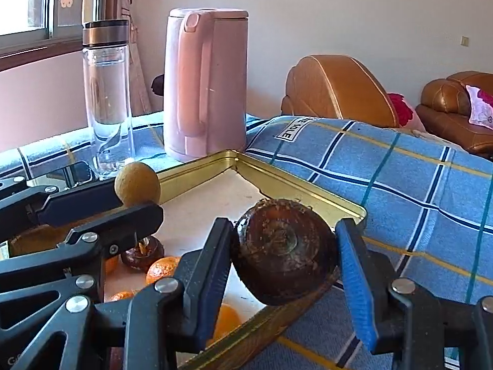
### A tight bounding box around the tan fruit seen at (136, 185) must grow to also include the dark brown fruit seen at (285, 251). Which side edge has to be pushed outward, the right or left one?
right

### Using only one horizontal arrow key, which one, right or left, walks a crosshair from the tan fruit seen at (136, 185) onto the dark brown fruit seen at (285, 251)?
right

